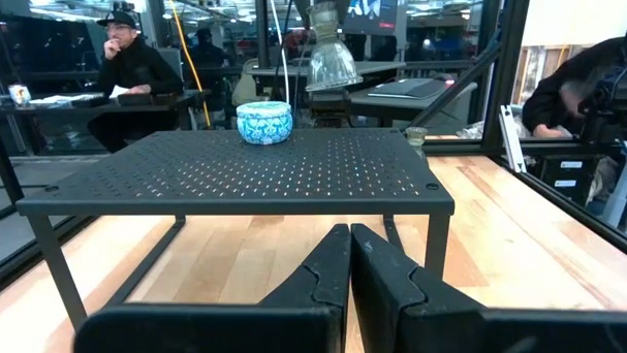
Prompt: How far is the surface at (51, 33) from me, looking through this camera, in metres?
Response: 3.216 metres.

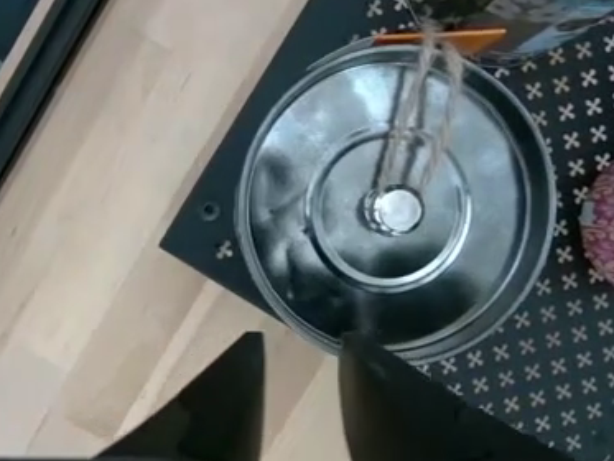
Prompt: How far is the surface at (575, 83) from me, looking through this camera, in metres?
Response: 0.231 metres.

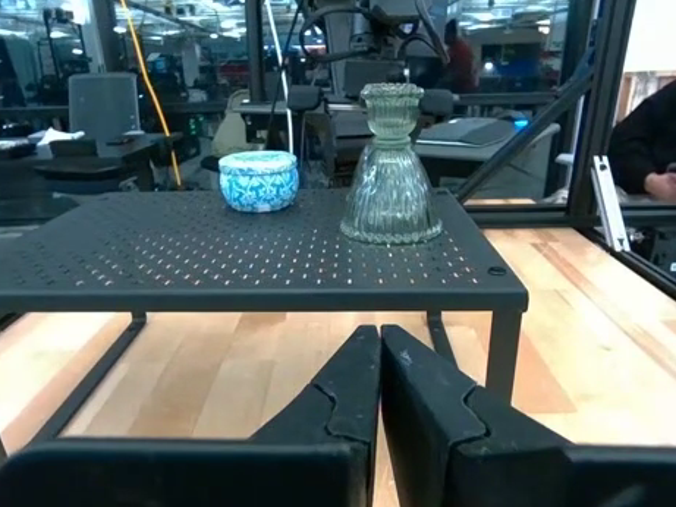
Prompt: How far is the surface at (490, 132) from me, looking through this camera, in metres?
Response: 1.279 metres.

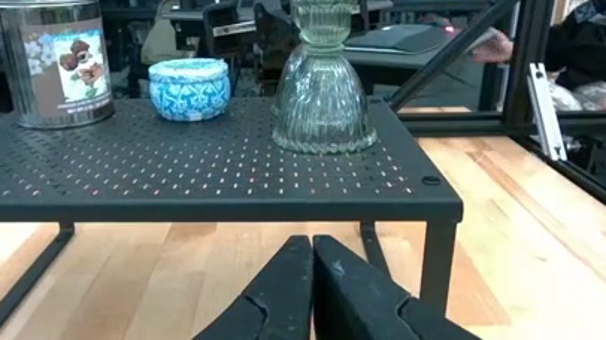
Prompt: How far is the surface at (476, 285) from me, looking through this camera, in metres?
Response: 0.409 metres.

